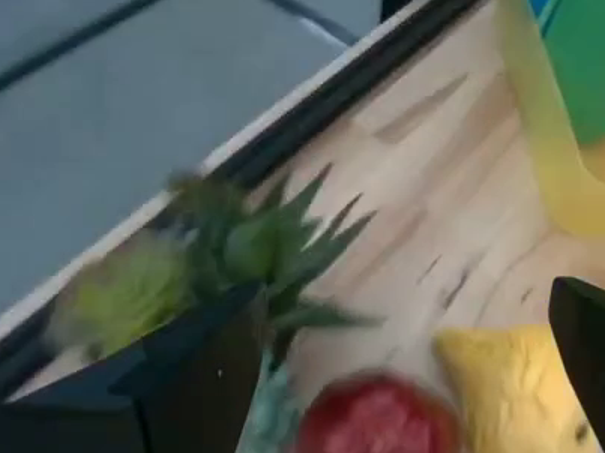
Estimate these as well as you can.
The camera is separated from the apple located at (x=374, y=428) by 18.5cm.
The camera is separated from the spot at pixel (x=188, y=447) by 7.2cm.
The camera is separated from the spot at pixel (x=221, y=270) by 19.3cm.
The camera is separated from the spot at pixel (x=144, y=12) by 182.5cm.
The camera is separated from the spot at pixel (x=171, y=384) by 6.7cm.
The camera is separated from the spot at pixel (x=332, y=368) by 27.9cm.
